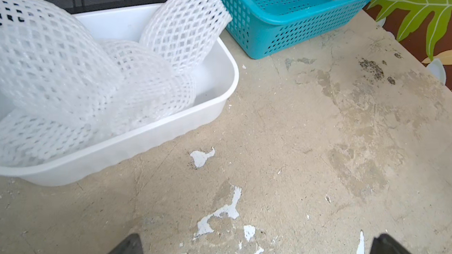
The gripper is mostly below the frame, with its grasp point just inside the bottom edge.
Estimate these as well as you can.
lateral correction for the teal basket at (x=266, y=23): Right 1.0cm.
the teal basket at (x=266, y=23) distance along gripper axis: 26.5cm.
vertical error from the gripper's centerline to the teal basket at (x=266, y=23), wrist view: Up 5.0cm.
